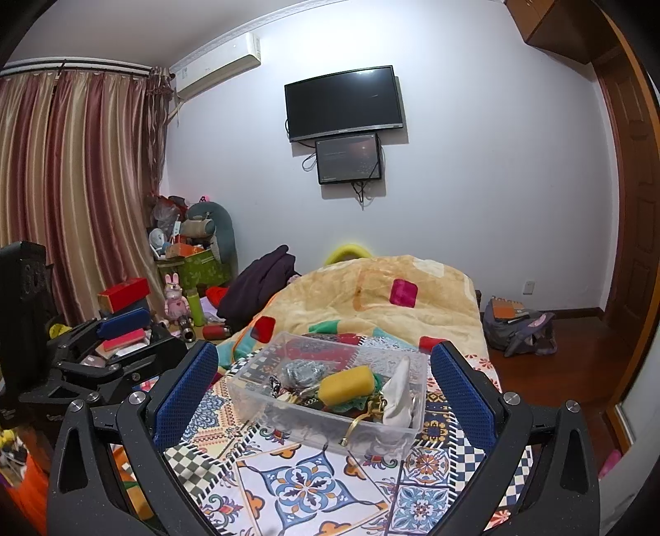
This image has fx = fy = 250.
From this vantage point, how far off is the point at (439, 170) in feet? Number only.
4.4
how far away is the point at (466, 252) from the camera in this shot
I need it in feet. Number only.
4.7
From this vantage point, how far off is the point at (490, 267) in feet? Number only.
4.6
